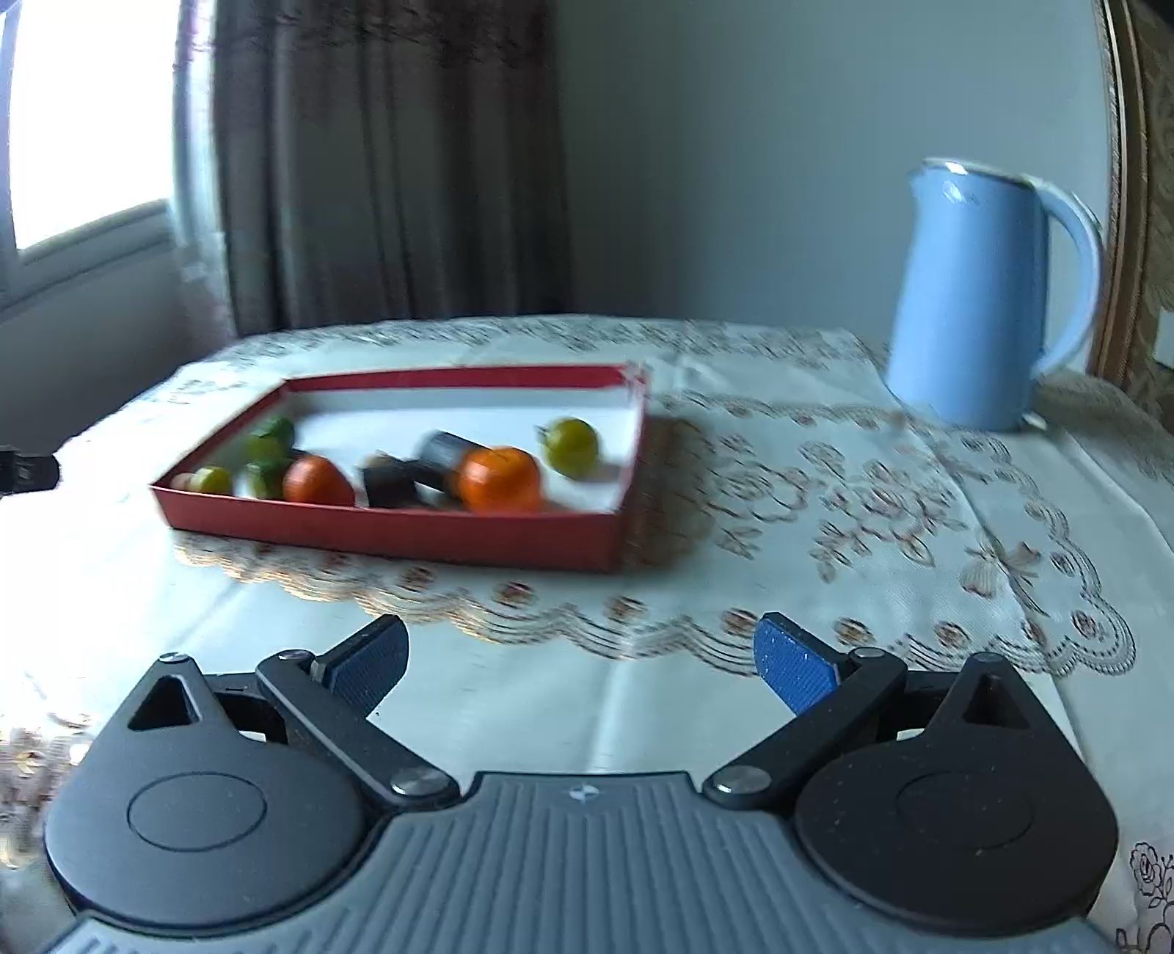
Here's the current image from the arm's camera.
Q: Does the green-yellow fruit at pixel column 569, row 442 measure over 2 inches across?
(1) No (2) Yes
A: 1
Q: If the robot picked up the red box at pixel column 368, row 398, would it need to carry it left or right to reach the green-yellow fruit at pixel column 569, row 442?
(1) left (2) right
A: 2
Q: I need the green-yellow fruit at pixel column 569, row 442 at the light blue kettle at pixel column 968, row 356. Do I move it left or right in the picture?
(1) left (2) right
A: 2
